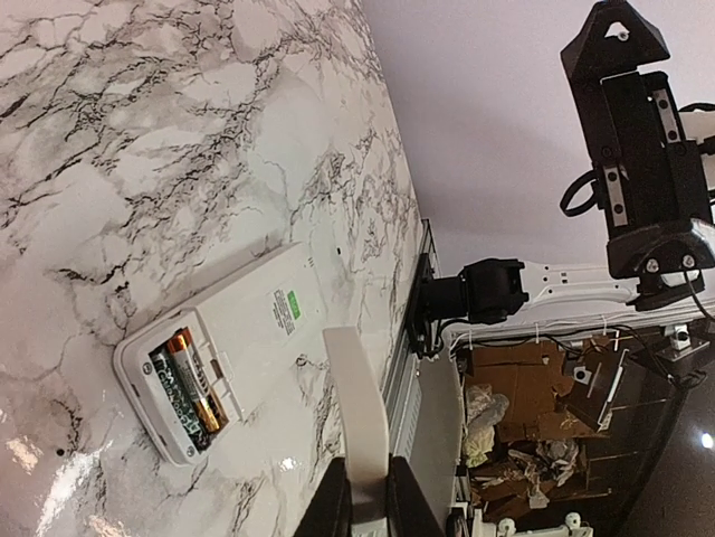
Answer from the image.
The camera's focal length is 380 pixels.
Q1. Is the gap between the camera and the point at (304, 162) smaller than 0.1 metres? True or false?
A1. False

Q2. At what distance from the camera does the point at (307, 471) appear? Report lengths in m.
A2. The camera is 0.215 metres from the point at (307, 471).

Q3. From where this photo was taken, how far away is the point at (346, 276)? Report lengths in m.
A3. I'd estimate 0.315 metres.

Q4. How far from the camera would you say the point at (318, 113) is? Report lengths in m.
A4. The camera is 0.300 metres from the point at (318, 113).

